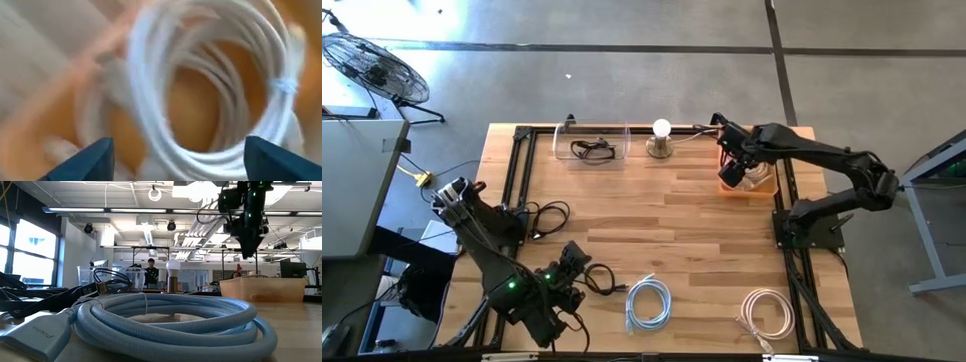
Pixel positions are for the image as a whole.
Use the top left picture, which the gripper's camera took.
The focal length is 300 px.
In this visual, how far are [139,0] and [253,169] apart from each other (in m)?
0.180

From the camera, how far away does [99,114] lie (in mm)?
214

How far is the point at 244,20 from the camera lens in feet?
0.733

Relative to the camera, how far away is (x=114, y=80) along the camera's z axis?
0.182 m

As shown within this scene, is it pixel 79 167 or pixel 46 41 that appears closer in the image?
pixel 79 167

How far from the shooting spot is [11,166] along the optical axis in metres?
0.221

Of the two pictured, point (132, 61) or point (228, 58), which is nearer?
point (132, 61)

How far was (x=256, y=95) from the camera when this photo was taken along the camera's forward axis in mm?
262

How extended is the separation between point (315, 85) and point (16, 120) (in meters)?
0.267

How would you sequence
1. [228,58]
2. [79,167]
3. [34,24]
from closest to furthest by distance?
[79,167], [34,24], [228,58]

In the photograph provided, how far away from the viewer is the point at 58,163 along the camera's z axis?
22.7 cm

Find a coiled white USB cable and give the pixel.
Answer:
(210,92)

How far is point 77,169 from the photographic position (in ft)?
0.250

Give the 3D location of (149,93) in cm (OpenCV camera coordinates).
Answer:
(-0.7, 0.2, 17.2)

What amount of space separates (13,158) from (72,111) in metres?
0.056

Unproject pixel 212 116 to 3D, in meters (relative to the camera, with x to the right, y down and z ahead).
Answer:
(0.045, 0.023, 0.261)

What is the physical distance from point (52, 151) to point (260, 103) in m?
0.177

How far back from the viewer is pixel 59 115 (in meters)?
0.227
